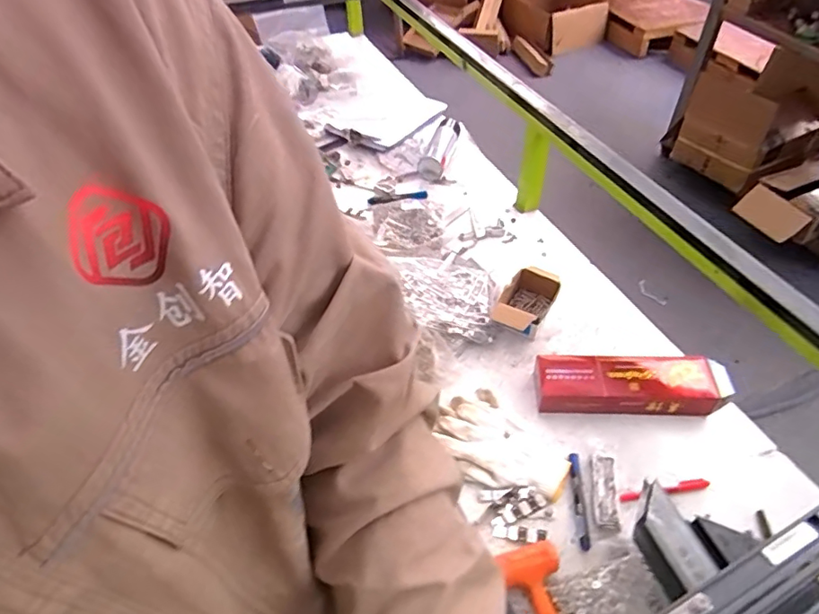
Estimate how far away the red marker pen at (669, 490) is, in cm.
79.7
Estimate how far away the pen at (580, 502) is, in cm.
78.3
